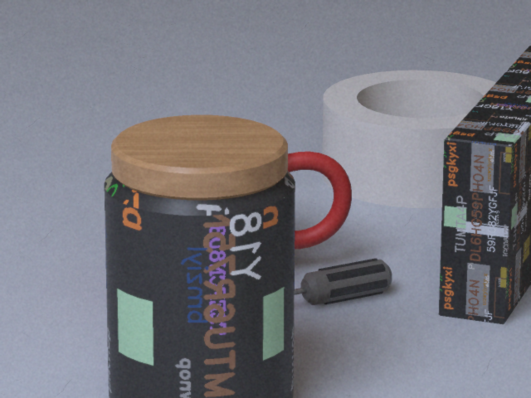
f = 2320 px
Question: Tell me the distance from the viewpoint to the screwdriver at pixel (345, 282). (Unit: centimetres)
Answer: Maybe 119.5 centimetres.

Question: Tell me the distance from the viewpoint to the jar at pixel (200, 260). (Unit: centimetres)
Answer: Maybe 101.3 centimetres.

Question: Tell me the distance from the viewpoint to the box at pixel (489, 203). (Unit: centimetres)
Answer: Maybe 115.6 centimetres.

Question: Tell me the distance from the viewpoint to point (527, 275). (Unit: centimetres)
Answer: Maybe 121.3 centimetres.

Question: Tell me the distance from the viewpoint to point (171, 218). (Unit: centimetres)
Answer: Maybe 100.8 centimetres.

